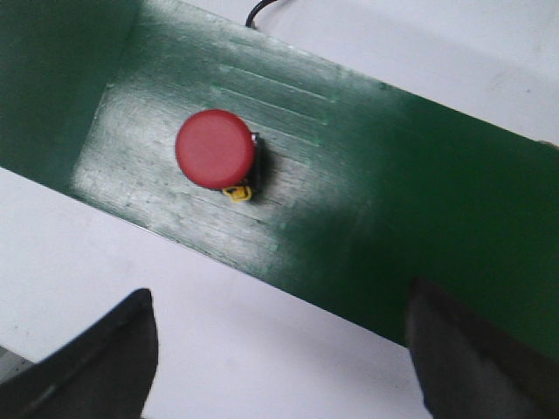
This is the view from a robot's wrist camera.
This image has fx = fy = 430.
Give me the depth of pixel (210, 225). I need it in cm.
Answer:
27.5 cm.
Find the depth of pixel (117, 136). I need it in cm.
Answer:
28.1 cm.
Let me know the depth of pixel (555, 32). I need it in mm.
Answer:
329 mm.
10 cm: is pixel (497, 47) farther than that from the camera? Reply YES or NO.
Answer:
YES.
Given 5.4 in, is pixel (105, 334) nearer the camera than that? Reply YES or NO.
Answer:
YES.
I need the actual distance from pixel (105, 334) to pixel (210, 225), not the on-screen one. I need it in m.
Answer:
0.187 m.
